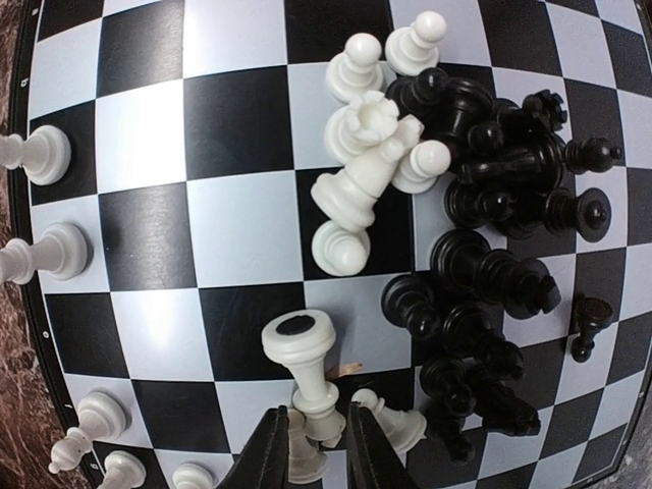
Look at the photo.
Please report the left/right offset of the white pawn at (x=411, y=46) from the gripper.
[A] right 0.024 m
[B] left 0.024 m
[A]
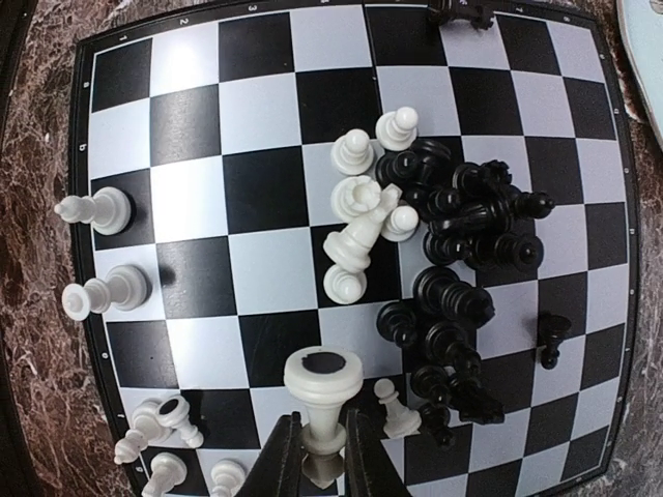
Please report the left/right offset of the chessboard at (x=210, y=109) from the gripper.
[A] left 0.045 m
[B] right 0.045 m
[A]
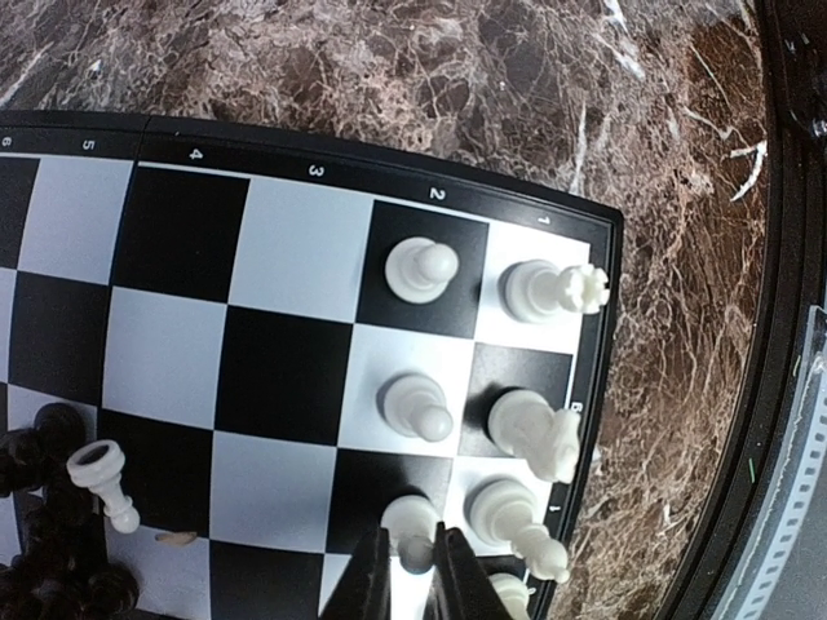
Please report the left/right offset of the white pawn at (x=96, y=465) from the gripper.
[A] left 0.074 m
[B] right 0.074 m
[A]
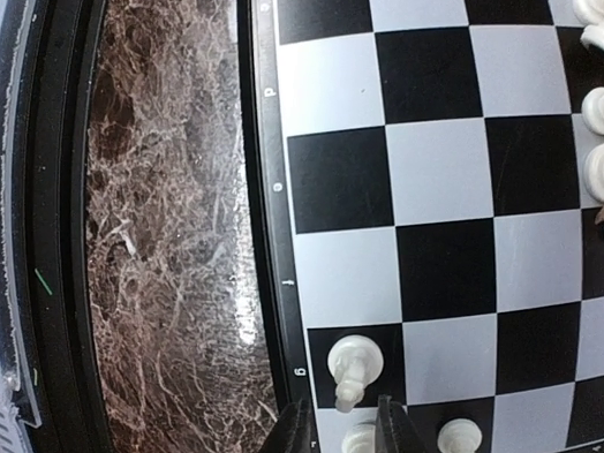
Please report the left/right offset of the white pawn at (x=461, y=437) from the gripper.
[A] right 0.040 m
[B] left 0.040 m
[A]
